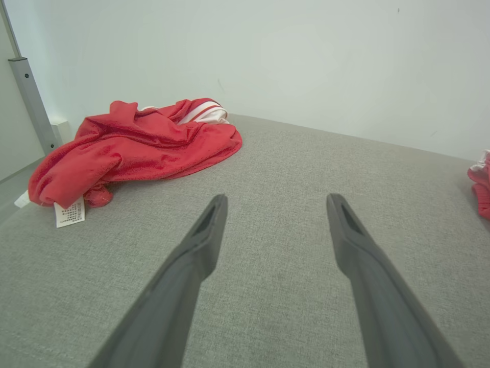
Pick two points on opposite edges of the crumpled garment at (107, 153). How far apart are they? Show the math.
Actual span ~ 27.0 cm
Edges: (28, 183), (226, 110)
Span in the image = sqrt((226 - 28)**2 + (183 - 110)**2) = 211 px
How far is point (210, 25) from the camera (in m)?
0.617
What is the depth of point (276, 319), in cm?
19.8
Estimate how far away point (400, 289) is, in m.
0.065
